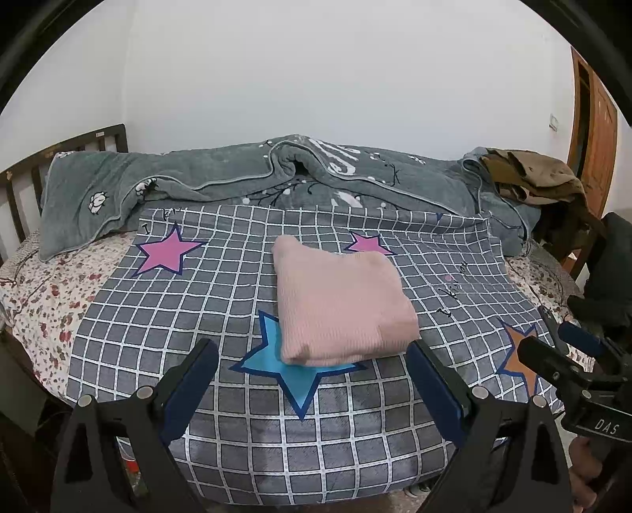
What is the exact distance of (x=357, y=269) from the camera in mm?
414

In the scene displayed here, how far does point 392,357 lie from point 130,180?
784 millimetres

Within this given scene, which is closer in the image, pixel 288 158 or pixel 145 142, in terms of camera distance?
pixel 288 158

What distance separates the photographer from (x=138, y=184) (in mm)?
489

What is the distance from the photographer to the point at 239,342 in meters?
0.32

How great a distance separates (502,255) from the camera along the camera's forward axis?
59.1cm

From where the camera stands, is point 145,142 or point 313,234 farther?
point 145,142

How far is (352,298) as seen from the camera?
332 millimetres

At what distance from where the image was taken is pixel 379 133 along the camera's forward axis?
847 mm

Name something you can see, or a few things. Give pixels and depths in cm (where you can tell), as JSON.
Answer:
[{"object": "grey quilt", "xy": [237, 178], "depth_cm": 59.6}, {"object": "wooden headboard", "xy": [24, 182]}, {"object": "pink knitted garment", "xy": [340, 304], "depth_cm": 32.0}]

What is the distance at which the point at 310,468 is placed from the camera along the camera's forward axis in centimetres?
22.1

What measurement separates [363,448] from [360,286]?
9.14 inches

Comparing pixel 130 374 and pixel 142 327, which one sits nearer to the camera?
pixel 130 374

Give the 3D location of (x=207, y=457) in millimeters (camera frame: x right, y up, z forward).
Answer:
(-126, -221, 212)

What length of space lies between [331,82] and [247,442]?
3.564 feet

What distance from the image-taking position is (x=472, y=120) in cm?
76.5

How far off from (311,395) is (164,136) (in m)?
1.17

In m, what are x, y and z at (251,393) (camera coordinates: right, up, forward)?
(-0.076, -0.148, 0.272)
